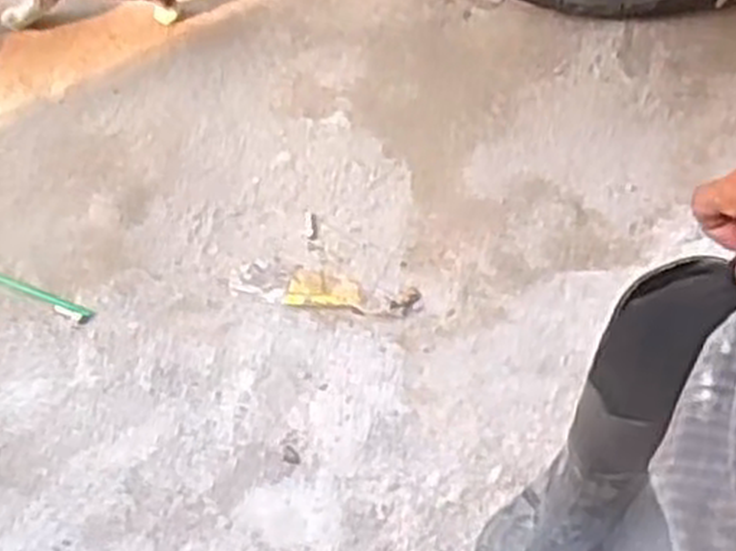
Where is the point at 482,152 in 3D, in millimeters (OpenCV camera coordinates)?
(145, -158, 1295)

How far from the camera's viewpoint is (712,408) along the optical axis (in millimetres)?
342

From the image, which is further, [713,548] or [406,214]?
[406,214]

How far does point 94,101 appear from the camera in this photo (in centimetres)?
128.7

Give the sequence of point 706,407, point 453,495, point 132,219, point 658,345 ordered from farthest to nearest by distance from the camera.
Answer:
point 132,219 → point 453,495 → point 658,345 → point 706,407

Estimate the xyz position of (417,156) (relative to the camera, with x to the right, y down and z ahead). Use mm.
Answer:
(62, -152, 1280)

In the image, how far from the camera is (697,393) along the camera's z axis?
352mm

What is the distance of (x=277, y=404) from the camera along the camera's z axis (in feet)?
3.715

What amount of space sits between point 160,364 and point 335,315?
0.702ft

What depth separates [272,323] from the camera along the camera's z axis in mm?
1182

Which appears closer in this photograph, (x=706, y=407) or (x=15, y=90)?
(x=706, y=407)

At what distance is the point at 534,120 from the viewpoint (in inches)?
52.22

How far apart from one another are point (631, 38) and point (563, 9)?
0.330 feet

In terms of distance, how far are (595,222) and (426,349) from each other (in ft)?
0.912

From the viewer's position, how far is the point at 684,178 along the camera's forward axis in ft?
4.254

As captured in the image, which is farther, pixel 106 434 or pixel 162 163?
pixel 162 163

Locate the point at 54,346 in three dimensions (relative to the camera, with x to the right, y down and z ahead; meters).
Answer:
(-0.375, 0.086, 1.166)

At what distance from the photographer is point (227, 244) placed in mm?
1228

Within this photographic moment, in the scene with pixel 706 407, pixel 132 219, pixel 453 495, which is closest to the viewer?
pixel 706 407

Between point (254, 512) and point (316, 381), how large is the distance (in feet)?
0.556

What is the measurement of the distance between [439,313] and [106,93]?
0.525 meters

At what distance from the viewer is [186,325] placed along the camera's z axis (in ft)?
3.860

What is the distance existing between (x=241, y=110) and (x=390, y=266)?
290mm
